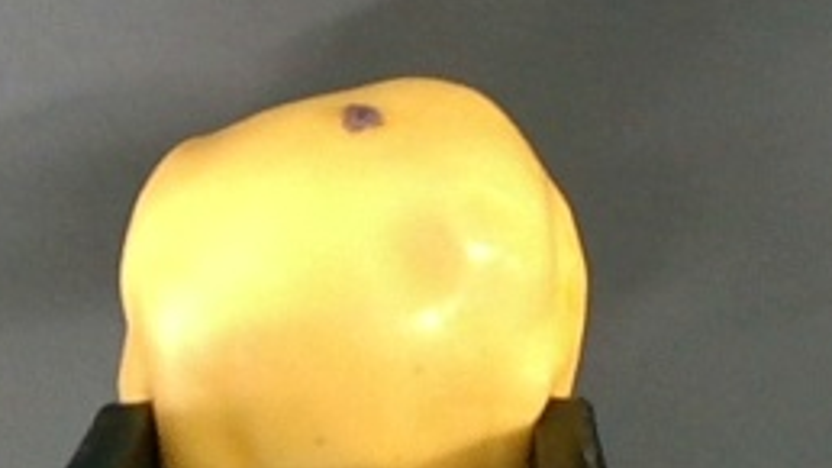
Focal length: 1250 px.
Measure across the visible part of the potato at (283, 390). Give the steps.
Actual size ~ 5.7 cm
Edge pixels: (120, 390), (572, 390)
Apparent size = 572 - 120 = 452 px
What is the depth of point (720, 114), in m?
0.229
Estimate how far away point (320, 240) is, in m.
0.142
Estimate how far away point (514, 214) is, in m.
0.148
